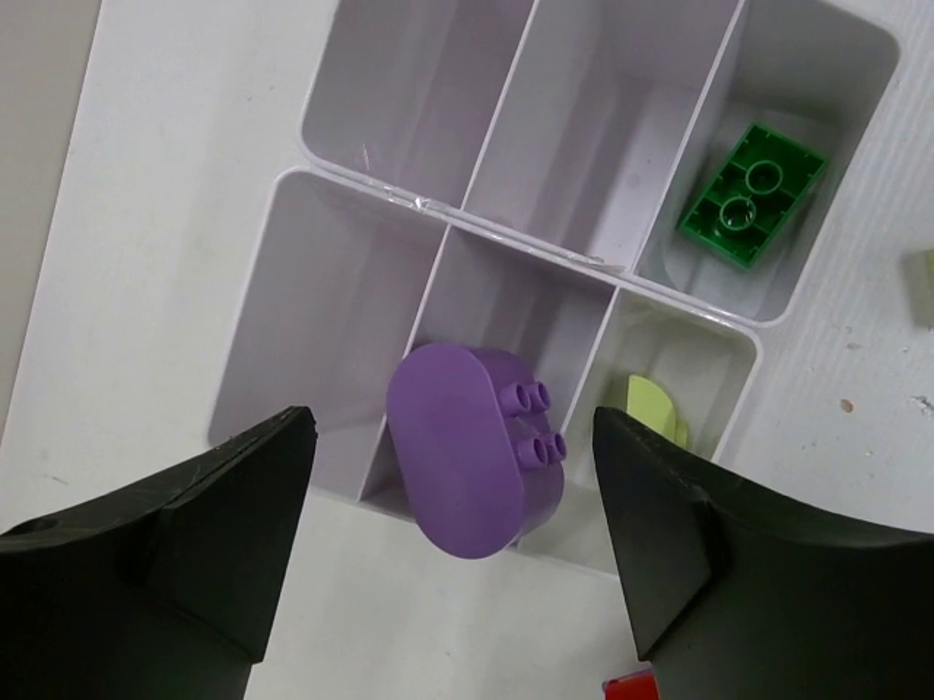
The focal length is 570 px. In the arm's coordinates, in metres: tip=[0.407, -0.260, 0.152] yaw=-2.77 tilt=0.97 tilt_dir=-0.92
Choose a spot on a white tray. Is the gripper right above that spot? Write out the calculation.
White tray: pixel (511, 152)
Going straight down, the gripper lands at: (471, 415)
Gap right in the image ≈ 0.006 m
Gap up in the image ≈ 0.082 m
Image right, in the arm's axes = (cos(yaw), sin(yaw)) = (cos(-2.77), sin(-2.77)) = (-0.932, -0.363)
Image up, in the arm's axes = (-sin(yaw), cos(yaw)) = (0.363, -0.932)
Move = gap right × image right + gap up × image up = 0.006 × (-0.932, -0.363) + 0.082 × (0.363, -0.932) = (0.024, -0.079) m
Target = tip + move = (0.407, -0.260) + (0.024, -0.079) = (0.431, -0.339) m
Distance to move = √(0.024² + (-0.079)²) = 0.083 m
Lined up (within 0.02 m)? 0.083 ≥ 0.02, so no
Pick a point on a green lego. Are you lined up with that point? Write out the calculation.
Green lego: pixel (769, 171)
Going straight down, the gripper lands at: (471, 415)
Gap right in the image ≈ 0.088 m
Gap up in the image ≈ 0.090 m
Image right, in the arm's axes = (cos(yaw), sin(yaw)) = (cos(-2.77), sin(-2.77)) = (-0.932, -0.363)
Image up, in the arm's axes = (-sin(yaw), cos(yaw)) = (0.363, -0.932)
Move = gap right × image right + gap up × image up = 0.088 × (-0.932, -0.363) + 0.090 × (0.363, -0.932) = (-0.049, -0.116) m
Target = tip + move = (0.407, -0.260) + (-0.049, -0.116) = (0.358, -0.376) m
Distance to move = √((-0.049)² + (-0.116)²) = 0.126 m
Lined up (within 0.02 m)? 0.126 ≥ 0.02, so no
